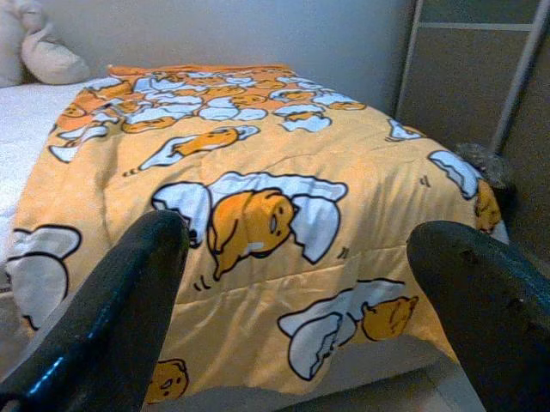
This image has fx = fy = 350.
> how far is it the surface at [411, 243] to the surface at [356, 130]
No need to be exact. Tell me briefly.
714 mm or so.
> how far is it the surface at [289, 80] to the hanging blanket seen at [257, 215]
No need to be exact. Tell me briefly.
929 mm or so.
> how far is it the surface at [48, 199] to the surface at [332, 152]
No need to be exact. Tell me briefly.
489 mm or so.
